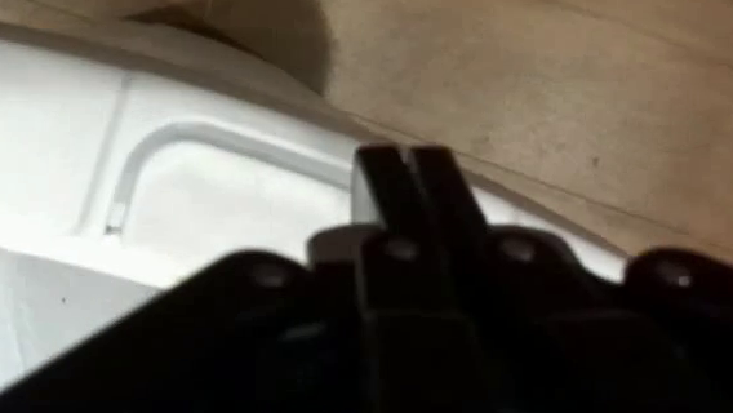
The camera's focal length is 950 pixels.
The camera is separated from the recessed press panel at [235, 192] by 21.4 centimetres.
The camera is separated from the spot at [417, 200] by 14.9 centimetres.
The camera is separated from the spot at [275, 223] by 21.6 centimetres.
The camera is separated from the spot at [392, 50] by 76.4 centimetres.
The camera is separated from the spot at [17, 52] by 20.3 centimetres.
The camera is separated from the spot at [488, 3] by 76.9 centimetres.
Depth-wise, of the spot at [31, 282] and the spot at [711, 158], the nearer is the spot at [31, 282].
